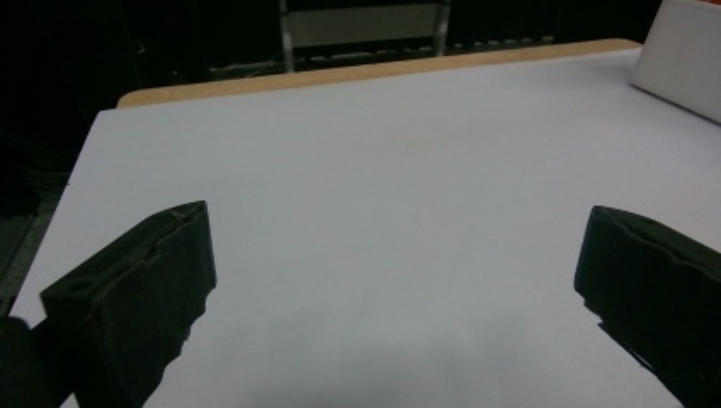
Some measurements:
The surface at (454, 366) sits 17.3 cm from the camera.
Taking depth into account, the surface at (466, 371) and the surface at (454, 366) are 0.6 cm apart.
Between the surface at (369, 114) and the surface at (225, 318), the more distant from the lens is the surface at (369, 114).
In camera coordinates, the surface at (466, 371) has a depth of 17.1 cm.
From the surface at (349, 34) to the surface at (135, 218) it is 162.7 cm.
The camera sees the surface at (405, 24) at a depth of 170.6 cm.
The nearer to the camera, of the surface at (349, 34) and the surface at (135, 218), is the surface at (135, 218).
